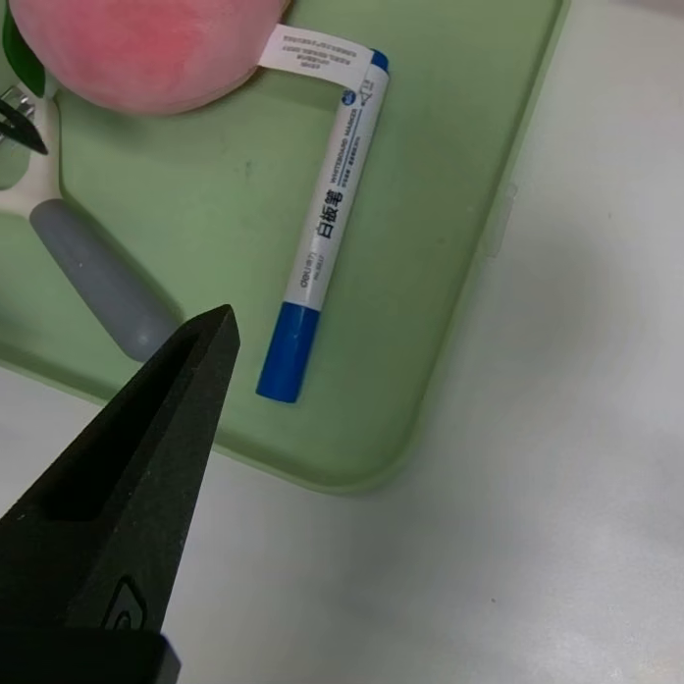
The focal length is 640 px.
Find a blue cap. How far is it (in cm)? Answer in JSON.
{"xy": [282, 376], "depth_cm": 25.0}
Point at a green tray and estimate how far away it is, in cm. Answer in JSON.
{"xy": [189, 183], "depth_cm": 27.5}
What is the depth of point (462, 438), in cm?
25.3
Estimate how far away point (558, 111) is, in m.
0.26
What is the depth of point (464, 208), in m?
0.26
